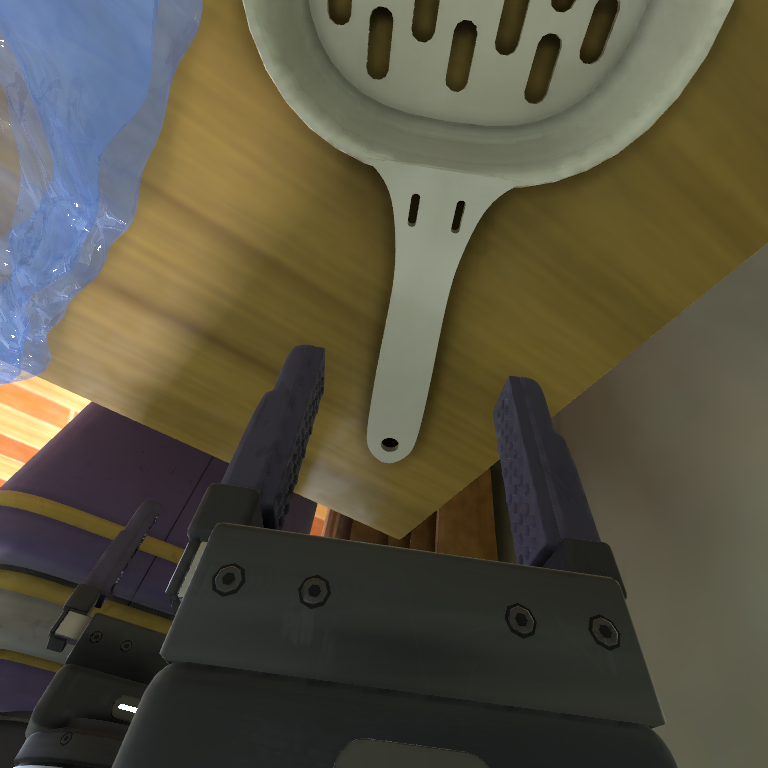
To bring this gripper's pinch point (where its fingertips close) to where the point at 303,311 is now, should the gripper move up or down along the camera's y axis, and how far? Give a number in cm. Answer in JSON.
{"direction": "up", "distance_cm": 3.3}

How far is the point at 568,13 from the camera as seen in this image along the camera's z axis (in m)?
0.119

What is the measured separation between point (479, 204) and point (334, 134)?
5.0 cm

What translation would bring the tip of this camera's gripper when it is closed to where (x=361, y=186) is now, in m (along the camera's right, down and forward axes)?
(-0.018, -0.075, 0.026)

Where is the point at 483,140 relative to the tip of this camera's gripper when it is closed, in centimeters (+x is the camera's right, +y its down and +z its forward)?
(2.5, -8.2, 0.9)

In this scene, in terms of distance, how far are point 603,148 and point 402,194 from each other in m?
0.061

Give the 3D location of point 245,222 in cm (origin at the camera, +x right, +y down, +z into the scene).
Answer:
(-5.7, -6.6, 16.7)

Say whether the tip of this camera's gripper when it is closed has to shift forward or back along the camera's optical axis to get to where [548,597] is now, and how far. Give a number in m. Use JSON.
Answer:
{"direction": "back", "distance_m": 0.065}

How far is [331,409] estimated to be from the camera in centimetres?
22.3

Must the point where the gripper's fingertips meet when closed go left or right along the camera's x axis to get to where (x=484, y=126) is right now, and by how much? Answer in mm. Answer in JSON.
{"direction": "right", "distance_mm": 25}

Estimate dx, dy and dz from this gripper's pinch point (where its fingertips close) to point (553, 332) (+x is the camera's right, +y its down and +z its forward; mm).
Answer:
(68, -22, 55)

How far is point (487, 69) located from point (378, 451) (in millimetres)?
170

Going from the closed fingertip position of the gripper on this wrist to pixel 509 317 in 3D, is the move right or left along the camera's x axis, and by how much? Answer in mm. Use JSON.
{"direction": "right", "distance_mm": 47}

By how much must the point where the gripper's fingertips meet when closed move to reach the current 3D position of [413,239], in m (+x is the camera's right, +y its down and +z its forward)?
(0.001, -0.049, 0.012)

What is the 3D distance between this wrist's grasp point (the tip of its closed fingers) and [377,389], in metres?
0.063

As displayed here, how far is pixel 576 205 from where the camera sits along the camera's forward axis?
154mm

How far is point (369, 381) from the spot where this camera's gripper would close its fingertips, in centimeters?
8.2

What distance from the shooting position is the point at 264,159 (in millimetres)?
153

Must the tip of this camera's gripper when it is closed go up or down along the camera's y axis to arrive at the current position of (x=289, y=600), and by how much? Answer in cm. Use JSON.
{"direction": "down", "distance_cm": 3.3}

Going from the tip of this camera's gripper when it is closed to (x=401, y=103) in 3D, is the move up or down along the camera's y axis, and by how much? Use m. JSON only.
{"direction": "up", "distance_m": 0.094}
